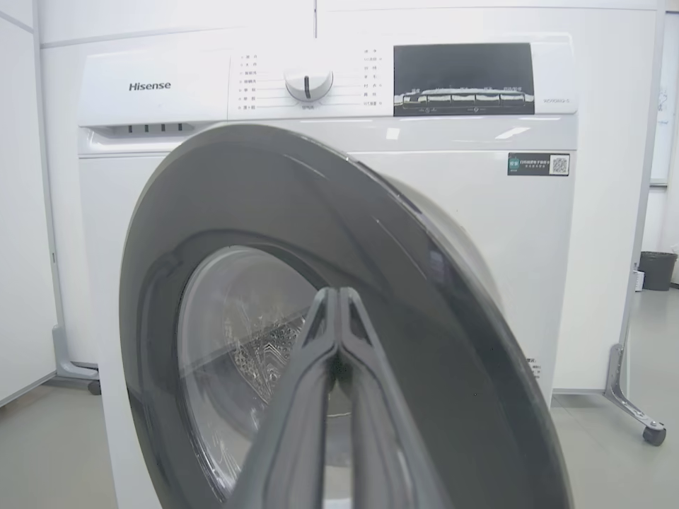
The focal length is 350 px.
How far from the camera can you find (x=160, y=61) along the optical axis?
392 millimetres

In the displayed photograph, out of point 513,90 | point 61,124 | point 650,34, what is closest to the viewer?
point 513,90

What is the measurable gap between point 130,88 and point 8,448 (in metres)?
1.05

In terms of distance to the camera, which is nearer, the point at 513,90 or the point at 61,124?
the point at 513,90

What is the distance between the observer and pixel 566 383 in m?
1.11

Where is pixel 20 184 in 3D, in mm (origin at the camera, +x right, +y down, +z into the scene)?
(-963, -212, 1006)

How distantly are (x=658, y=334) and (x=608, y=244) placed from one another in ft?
4.08

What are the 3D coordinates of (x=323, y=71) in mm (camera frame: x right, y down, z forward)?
(-17, -196, 368)

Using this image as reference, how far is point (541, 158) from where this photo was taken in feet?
1.24

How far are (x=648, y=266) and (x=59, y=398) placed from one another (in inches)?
150.83

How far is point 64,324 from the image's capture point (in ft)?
3.87

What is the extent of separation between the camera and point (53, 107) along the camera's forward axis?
1039 millimetres

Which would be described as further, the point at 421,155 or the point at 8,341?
the point at 8,341

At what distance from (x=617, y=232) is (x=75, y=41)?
1.71m

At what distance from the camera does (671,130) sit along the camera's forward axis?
279.8cm

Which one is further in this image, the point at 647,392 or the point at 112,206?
the point at 647,392

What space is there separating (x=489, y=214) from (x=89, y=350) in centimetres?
136.4

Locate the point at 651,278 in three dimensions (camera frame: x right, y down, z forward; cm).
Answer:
(254.1, 20.0, 281.4)

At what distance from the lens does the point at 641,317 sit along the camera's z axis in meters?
2.07

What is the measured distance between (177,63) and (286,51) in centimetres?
12.7

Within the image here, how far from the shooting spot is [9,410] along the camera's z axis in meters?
1.04

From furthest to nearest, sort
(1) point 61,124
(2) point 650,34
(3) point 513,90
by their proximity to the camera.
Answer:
(1) point 61,124
(2) point 650,34
(3) point 513,90

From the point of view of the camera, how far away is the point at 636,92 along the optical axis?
90.4 cm
